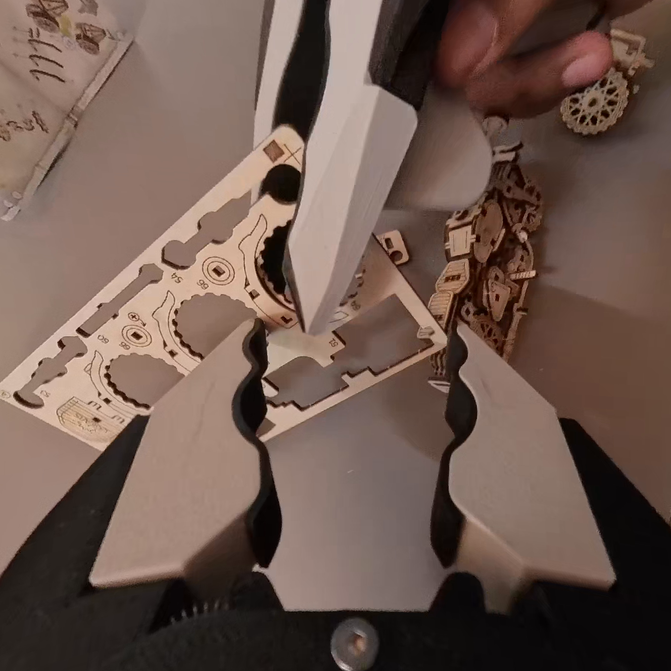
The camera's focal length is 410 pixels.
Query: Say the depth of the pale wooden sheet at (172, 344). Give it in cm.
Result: Close to 15.2 centimeters.
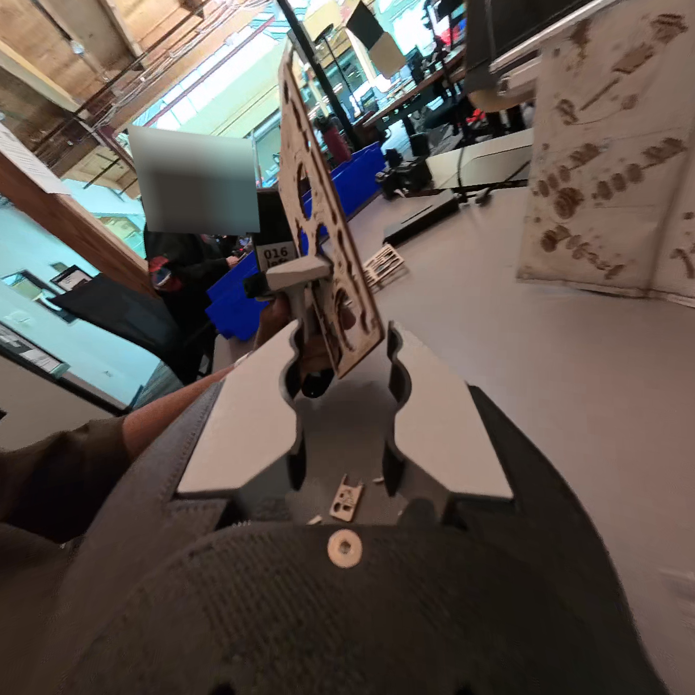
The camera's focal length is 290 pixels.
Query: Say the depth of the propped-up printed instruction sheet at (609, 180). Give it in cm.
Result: Close to 19.3 centimeters.
